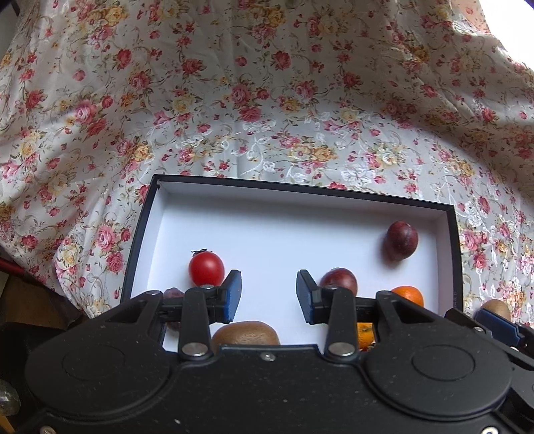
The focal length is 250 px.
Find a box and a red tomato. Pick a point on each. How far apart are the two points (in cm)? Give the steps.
Box: pixel (267, 231), depth ≈ 25.0 cm
Red tomato: pixel (206, 268), depth ≈ 21.1 cm
Gap across the image ≈ 6.2 cm
Depth gap = 25.0 − 21.1 = 3.9 cm
Straight-line distance = √(gap across the image² + depth gap²) = √(6.2² + 3.9²) = 7.3 cm
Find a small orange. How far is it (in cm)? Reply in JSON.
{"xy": [409, 289], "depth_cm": 19.5}
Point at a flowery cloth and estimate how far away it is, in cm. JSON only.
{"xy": [401, 98], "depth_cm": 30.8}
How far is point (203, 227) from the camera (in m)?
0.254
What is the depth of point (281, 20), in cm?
24.3
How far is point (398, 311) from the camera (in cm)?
8.2
